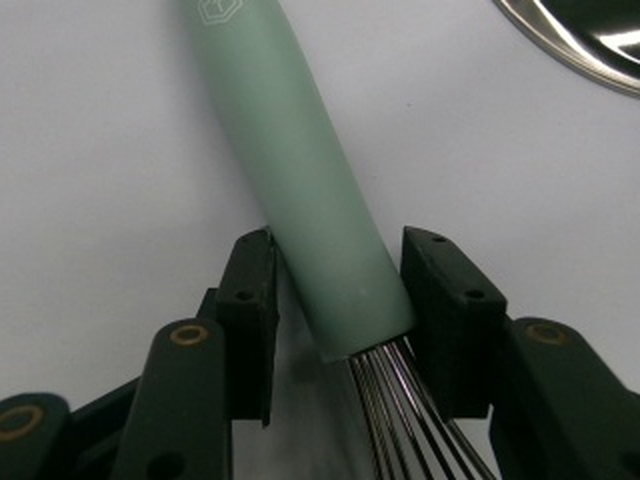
> Less than 7 cm from the camera: is that where the spot at pixel (177, 207) is?
No
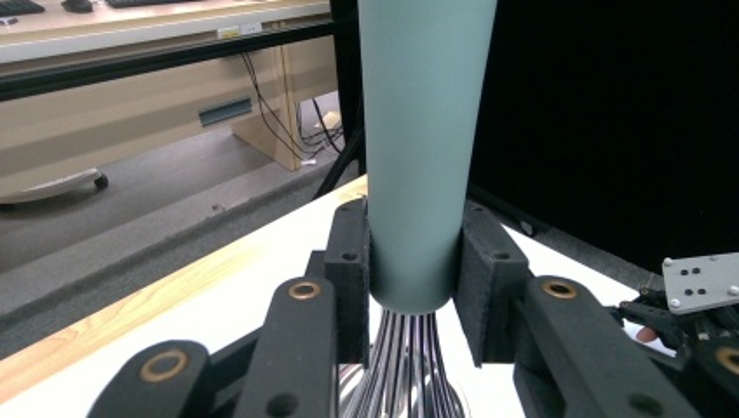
> Less than 30 cm from the camera: is that where the spot at pixel (63, 347) is?
No
